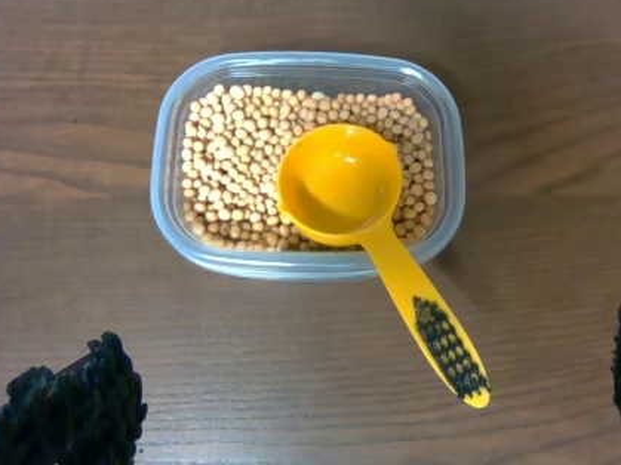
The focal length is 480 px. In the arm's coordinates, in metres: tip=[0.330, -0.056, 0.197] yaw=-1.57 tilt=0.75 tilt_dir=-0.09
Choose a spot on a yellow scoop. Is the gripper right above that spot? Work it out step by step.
Yellow scoop: pixel (340, 168)
Going straight down, the gripper lands at: (329, 358)
Error right in the image ≈ 0.002 m
Error up in the image ≈ 0.102 m
Image right, in the arm's axes = (cos(yaw), sin(yaw)) = (cos(-1.57), sin(-1.57)) = (0.001, -1.000)
Image up, in the arm's axes = (-sin(yaw), cos(yaw)) = (1.000, 0.001)
Move = error right × image right + error up × image up = 0.002 × (0.001, -1.000) + 0.102 × (1.000, 0.001) = (0.102, -0.002) m
New position = tip + move = (0.330, -0.056) + (0.102, -0.002) = (0.432, -0.058) m
Distance to move = √(0.102² + (-0.002)²) = 0.102 m
Lined up (within 0.02 m)? 0.102 ≥ 0.02, so no
